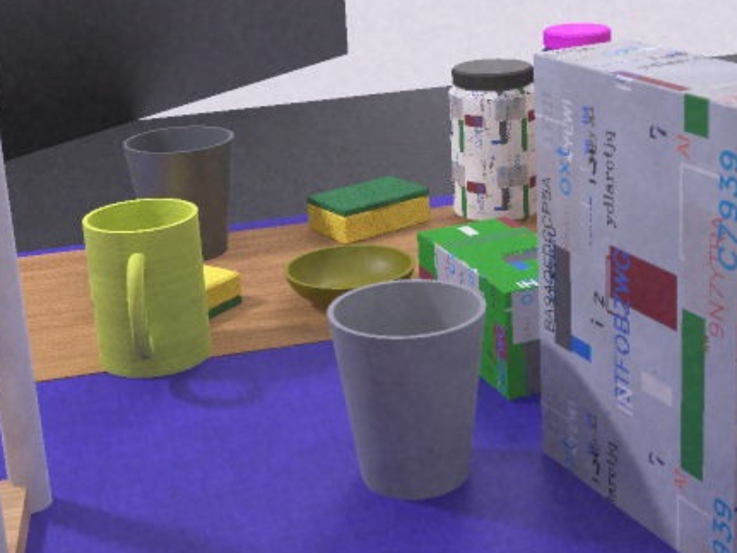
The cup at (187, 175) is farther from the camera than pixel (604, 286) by 0.388 m.
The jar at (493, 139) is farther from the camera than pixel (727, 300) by 0.518 m.
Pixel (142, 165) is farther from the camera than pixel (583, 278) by 0.375 m.
